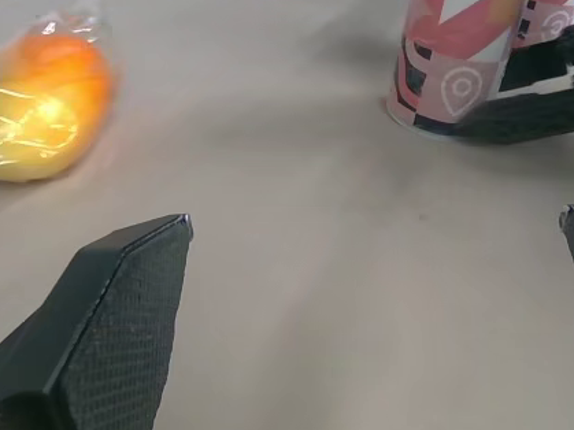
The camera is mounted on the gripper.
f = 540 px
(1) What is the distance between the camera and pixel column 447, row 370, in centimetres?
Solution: Around 19.4 centimetres.
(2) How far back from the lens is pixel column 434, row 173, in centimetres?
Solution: Maybe 30.4 centimetres.
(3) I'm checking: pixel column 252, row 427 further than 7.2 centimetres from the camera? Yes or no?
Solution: yes
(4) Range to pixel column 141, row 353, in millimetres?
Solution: Somewhere near 78 millimetres.
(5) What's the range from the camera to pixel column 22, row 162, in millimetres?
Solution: Close to 261 millimetres.
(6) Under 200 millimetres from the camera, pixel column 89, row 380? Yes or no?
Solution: yes
